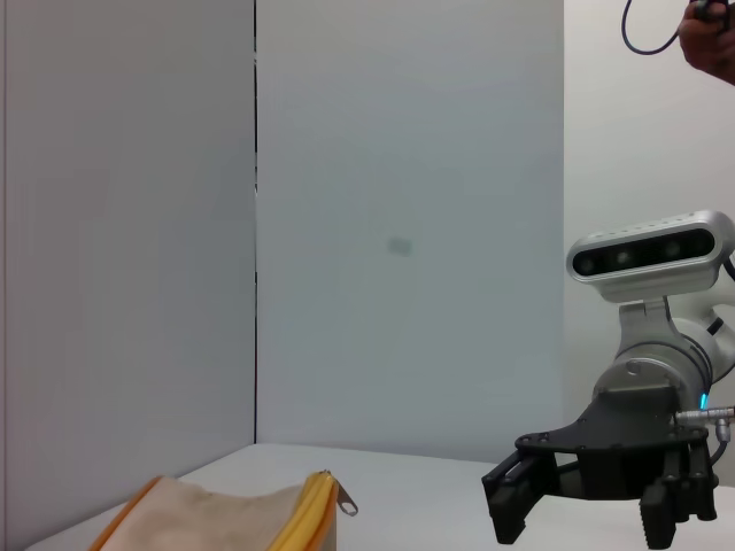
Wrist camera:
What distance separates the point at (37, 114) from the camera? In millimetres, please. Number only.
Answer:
598
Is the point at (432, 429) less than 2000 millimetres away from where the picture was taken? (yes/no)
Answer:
yes
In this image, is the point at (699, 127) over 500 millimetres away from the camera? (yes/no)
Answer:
yes
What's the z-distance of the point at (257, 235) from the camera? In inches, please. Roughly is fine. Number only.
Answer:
37
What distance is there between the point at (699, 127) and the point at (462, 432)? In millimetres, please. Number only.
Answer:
804
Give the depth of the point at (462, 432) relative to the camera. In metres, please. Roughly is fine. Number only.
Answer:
0.88
